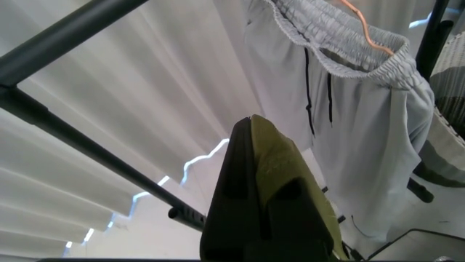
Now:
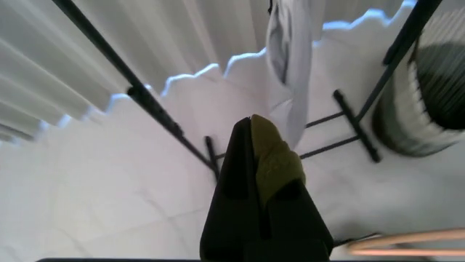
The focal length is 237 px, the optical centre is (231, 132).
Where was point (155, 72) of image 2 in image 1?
[172, 162]
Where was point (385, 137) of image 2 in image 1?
[428, 172]
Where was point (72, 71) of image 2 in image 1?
[92, 185]
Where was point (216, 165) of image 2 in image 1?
hidden
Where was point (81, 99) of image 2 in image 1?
[104, 208]
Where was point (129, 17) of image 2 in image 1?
[140, 123]
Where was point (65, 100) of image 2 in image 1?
[88, 214]
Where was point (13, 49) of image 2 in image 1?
[38, 183]
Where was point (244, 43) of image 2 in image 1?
[249, 113]
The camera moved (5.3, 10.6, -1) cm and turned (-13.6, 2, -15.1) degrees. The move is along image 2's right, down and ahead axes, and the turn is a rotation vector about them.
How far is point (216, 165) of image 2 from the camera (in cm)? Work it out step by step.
Match in image 1: hidden, so can't triangulate
Estimated depth ≈ 122.2 cm
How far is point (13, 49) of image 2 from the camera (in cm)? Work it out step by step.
Match in image 1: (38, 183)
Lens distortion: small
With the camera's turn undone = (38, 183) rotated by (13.6, -2, 15.1) degrees = (24, 73)
Parallax in y = 73 − 49 = 24 px
Pixels from centre = 73 − 132 = -59 px
Depth = (focal length × move down − pixels from centre × move ahead) / parallax = (237 × 10.6 − (-59) × (-1)) / 24 = (2512.2 − 59) / 24 = 2453.2 / 24 = 102.2 cm
